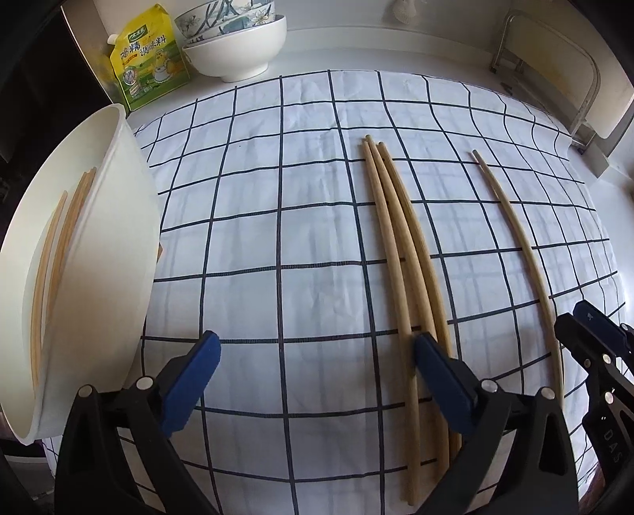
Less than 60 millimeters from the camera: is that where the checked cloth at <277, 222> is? No.
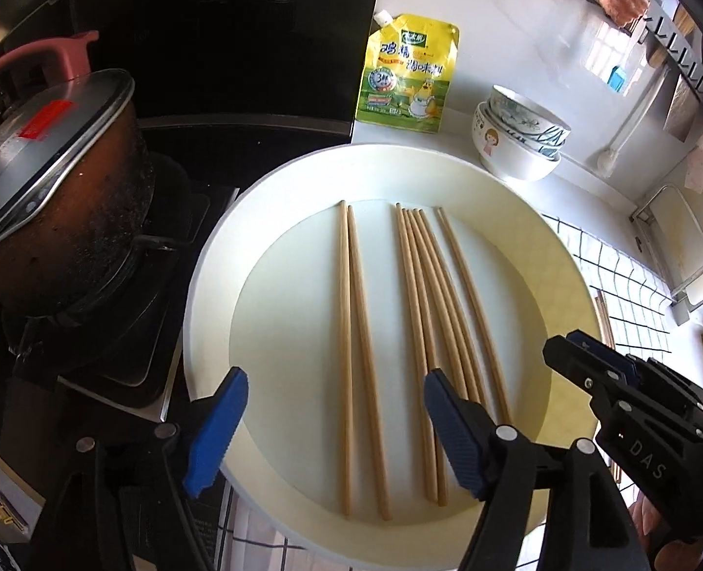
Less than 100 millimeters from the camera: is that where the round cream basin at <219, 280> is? No.
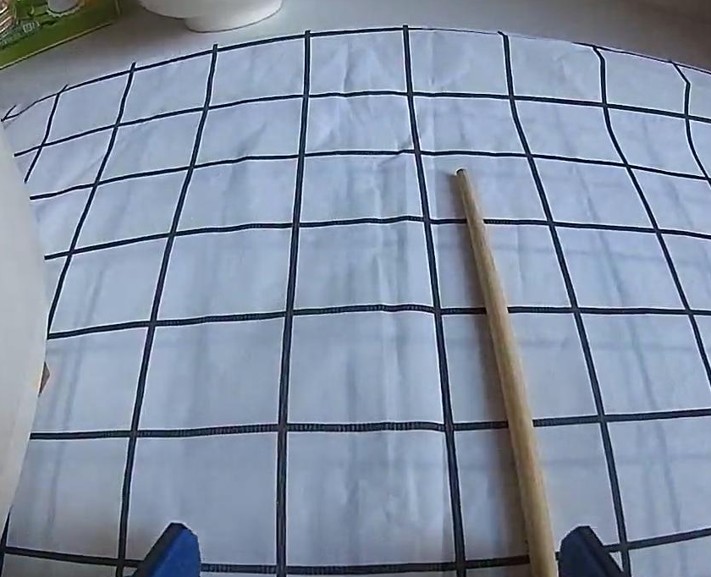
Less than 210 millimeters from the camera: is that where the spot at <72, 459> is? Yes.
